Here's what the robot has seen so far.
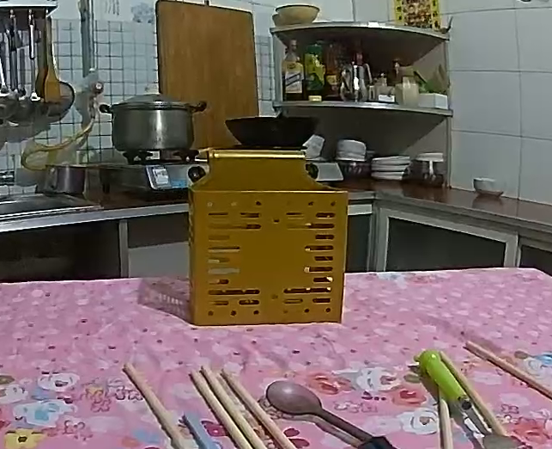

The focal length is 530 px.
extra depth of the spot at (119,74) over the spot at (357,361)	1.329 m
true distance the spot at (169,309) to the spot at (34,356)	0.167 m
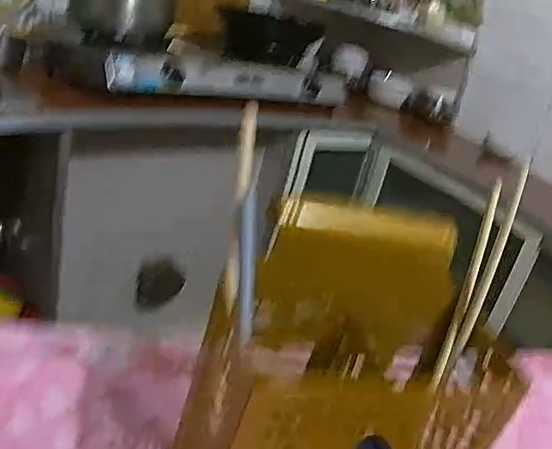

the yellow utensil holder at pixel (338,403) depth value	0.197 m
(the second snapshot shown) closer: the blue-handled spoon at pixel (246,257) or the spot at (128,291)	the blue-handled spoon at pixel (246,257)
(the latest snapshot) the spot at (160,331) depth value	1.369 m
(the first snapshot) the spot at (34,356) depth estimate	0.397 m
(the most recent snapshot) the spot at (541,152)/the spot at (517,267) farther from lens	the spot at (541,152)
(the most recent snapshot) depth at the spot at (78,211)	1.000 m
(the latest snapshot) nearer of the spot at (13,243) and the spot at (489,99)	the spot at (13,243)
